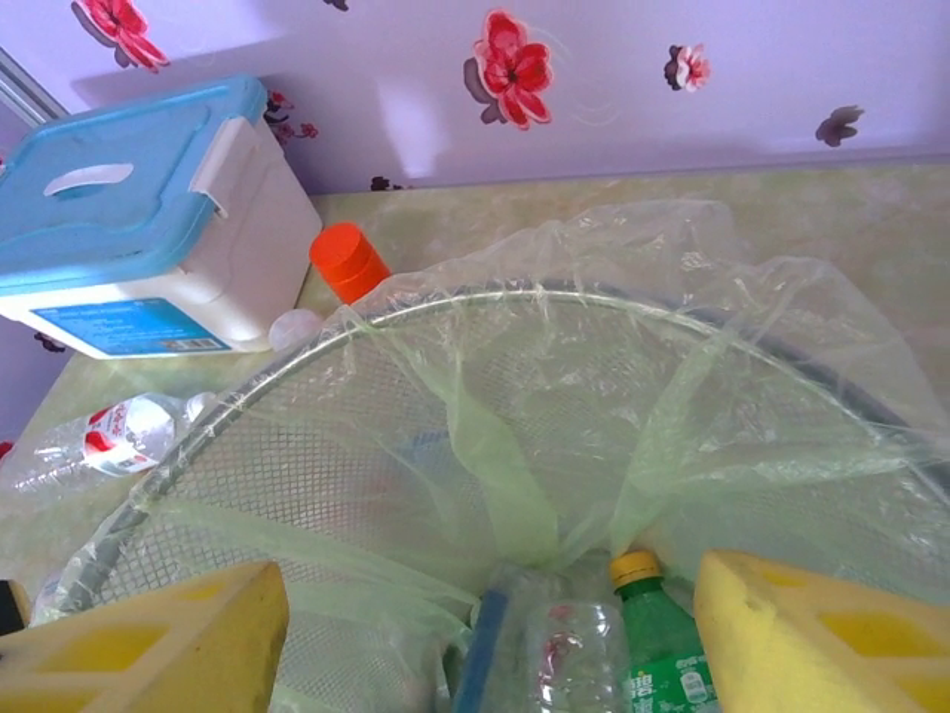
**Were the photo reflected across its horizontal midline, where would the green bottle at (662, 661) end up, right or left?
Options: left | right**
right

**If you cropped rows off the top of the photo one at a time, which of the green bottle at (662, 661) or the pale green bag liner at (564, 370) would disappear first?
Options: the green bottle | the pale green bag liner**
the pale green bag liner

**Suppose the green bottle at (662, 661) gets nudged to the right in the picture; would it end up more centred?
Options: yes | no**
no

